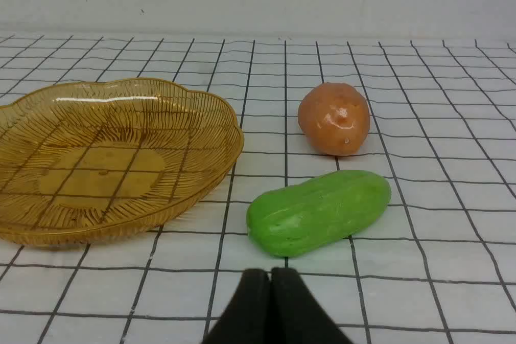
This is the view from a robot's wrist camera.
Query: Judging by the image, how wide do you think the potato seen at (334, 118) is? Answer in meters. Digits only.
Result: 0.067
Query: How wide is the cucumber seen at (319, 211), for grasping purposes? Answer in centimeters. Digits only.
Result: 5.1
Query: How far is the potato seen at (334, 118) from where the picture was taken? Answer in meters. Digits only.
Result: 0.409
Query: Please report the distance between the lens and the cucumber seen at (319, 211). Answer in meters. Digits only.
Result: 0.322
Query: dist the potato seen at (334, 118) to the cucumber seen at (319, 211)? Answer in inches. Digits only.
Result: 4.7
